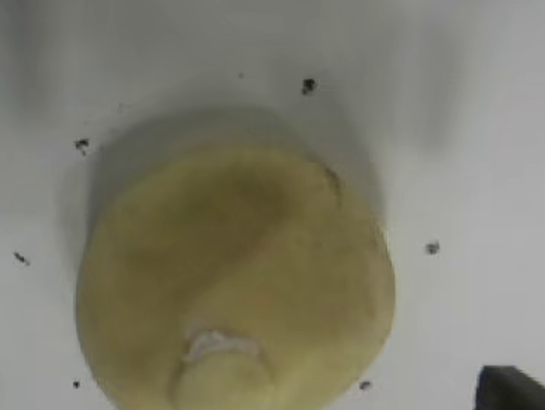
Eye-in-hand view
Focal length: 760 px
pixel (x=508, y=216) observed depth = 16.2cm.
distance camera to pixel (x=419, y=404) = 17.5cm.
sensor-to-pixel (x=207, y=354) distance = 12.5cm.
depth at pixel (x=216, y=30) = 14.9cm.
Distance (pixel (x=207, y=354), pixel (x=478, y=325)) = 7.1cm.
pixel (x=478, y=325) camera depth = 16.9cm.
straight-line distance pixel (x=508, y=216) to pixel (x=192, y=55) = 7.3cm.
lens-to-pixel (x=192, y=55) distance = 15.1cm.
